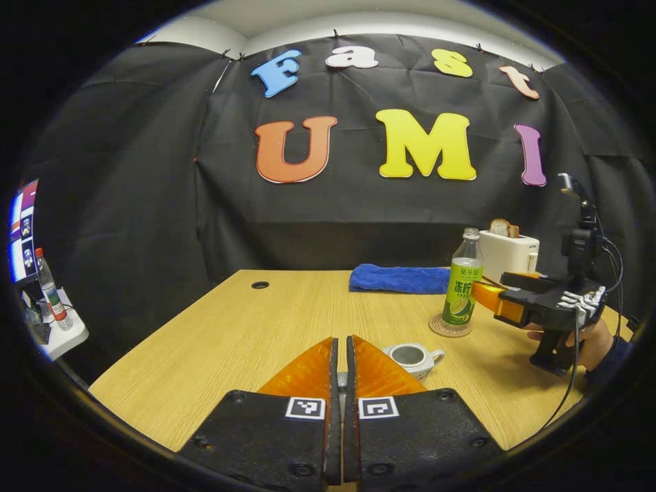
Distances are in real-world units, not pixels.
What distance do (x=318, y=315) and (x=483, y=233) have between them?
567mm

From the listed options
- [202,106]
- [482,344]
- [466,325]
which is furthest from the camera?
[202,106]

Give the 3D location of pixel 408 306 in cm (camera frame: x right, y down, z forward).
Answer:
(18.3, 15.8, 46.0)

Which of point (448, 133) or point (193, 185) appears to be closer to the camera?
point (448, 133)

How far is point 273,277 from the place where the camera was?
0.688 m

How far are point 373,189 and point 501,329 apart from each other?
1.911 ft

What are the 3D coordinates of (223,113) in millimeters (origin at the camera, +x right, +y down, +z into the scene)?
(-467, -659, 712)

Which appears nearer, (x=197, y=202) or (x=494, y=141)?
(x=494, y=141)

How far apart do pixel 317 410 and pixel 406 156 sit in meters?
0.764

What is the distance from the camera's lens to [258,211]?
0.748 meters

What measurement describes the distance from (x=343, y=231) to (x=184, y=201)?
63.7cm

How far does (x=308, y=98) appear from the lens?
0.690 meters

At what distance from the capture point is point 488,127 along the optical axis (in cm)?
54.2

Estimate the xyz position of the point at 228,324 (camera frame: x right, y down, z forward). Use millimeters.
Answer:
(-207, 182, 390)

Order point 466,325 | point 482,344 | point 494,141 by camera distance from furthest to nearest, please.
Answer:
point 494,141 → point 466,325 → point 482,344

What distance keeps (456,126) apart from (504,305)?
73.7cm

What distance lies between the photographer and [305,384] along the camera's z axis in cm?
8.3

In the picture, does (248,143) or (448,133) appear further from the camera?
(248,143)

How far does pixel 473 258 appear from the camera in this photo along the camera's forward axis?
300mm

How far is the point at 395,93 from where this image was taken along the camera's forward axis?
1.984ft

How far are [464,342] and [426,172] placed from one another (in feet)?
1.936

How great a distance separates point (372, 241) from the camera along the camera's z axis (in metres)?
0.703

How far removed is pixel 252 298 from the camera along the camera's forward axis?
20.70 inches
